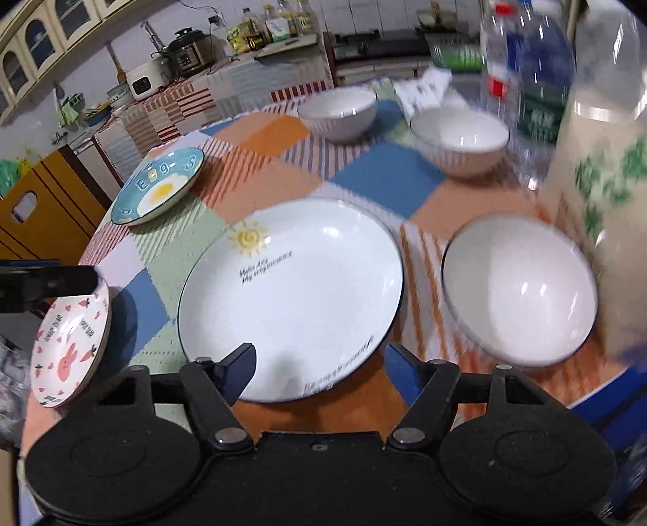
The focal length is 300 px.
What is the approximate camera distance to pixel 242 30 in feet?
3.826

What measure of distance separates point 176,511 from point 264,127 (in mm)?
597

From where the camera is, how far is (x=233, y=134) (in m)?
0.544

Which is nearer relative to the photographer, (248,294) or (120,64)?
(248,294)

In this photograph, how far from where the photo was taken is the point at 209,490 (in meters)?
0.041

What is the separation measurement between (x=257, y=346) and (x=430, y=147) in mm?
257

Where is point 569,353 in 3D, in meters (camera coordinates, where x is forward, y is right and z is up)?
(0.135, 0.155, -0.045)

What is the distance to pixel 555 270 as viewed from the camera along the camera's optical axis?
175mm

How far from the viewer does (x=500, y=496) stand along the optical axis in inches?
1.36

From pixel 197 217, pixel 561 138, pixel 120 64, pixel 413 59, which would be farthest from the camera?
pixel 120 64

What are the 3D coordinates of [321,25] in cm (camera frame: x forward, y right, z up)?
(119.3, 1.6, 136.1)

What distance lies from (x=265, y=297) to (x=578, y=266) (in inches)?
10.37

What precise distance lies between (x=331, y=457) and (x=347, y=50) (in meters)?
1.481

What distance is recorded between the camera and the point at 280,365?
233 mm

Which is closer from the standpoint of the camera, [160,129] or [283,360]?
[283,360]

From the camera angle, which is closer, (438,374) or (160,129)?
(438,374)

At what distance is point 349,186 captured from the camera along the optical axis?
35.2 centimetres

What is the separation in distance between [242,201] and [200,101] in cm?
115.5

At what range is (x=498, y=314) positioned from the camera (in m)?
0.197

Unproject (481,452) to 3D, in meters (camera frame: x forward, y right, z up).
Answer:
(0.047, 0.032, -0.034)

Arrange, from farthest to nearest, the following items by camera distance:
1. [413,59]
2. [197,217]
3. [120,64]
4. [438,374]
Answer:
[120,64]
[413,59]
[197,217]
[438,374]

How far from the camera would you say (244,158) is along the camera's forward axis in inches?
18.35

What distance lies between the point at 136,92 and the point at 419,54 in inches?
57.71
